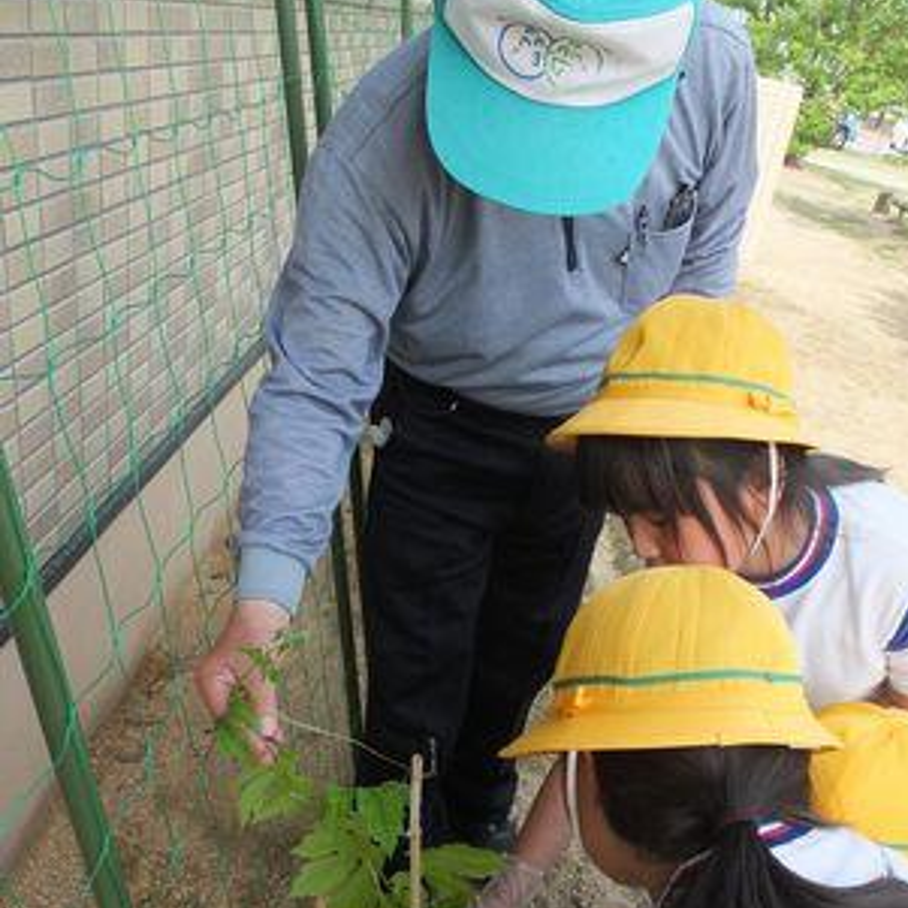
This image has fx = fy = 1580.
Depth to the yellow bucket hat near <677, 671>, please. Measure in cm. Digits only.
110
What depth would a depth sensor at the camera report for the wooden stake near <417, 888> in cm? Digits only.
137
